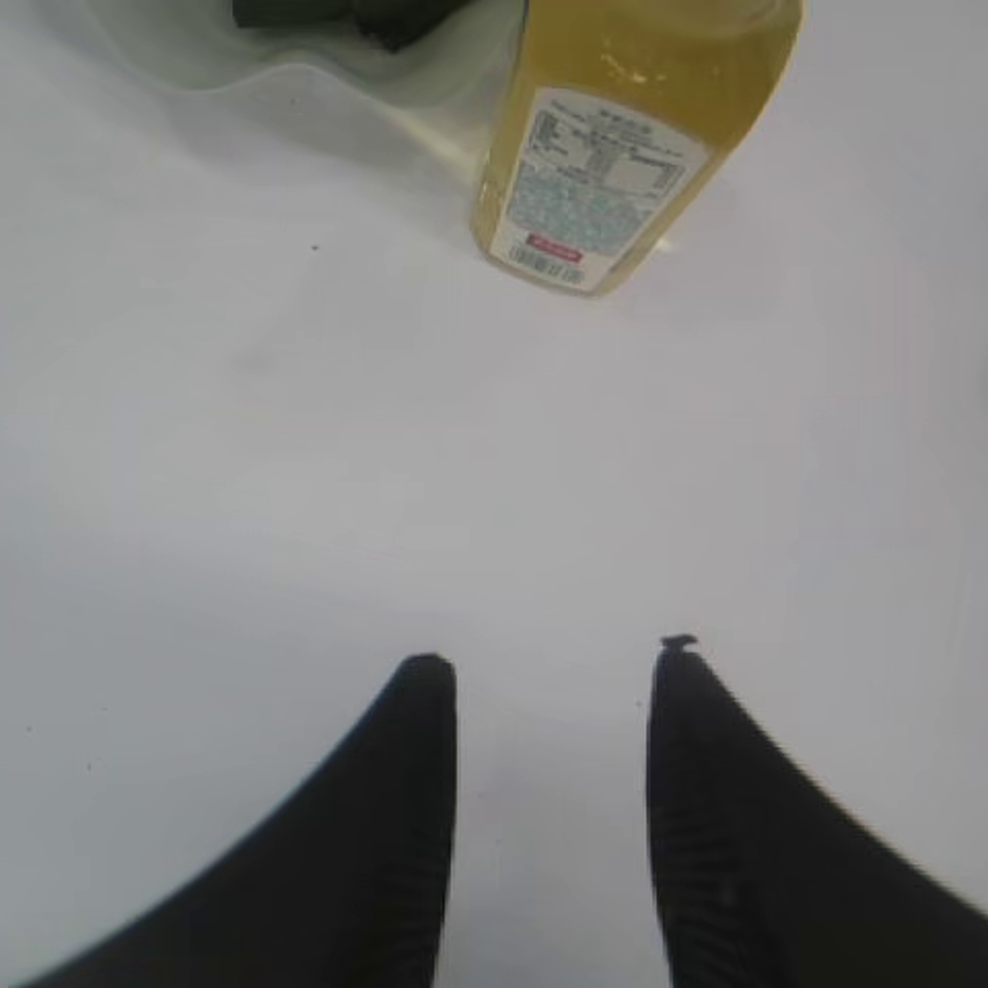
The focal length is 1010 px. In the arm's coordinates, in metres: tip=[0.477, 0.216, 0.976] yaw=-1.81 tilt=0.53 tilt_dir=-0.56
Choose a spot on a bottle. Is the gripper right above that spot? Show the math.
Bottle: at (632, 93)
Spot straight below the gripper: (428, 644)
Offset right in the image ≈ 0.033 m
Offset up in the image ≈ 0.124 m
Image right, in the arm's axes = (cos(yaw), sin(yaw)) = (cos(-1.81), sin(-1.81)) = (-0.237, -0.972)
Image up, in the arm's axes = (-sin(yaw), cos(yaw)) = (0.972, -0.237)
Move = offset right × image right + offset up × image up = 0.033 × (-0.237, -0.972) + 0.124 × (0.972, -0.237) = (0.113, -0.061) m
Target = tip + move = (0.477, 0.216) + (0.113, -0.061) = (0.590, 0.155) m
Length of the move = √(0.113² + (-0.061)²) = 0.128 m
Lined up (within 0.02 m)? 0.128 ≥ 0.02, so no
